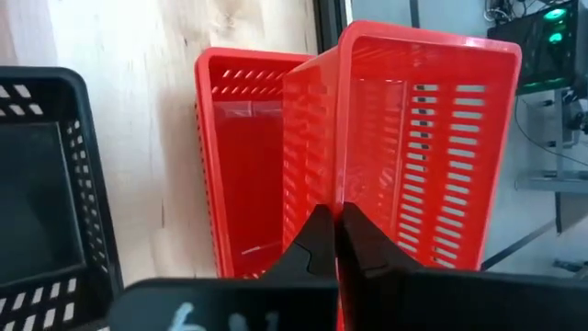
- The spot at pixel (243, 54) or the spot at pixel (187, 216), which one's closer? Return JSON.
- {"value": "spot at pixel (243, 54)"}
- Depth to the spot at pixel (349, 253), please. (in meters) Return JSON.
- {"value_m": 0.076}
- Determine whether the spot at pixel (349, 206) is located at a distance greater than 0.2 m from the camera. Return JSON.
- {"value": false}
- How far off is the spot at pixel (379, 293) from whoever took this picture in meters? Return JSON.
- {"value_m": 0.056}
- Compute the depth of the spot at pixel (495, 148) in camera coordinates. (in meters) Return JSON.
- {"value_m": 0.155}
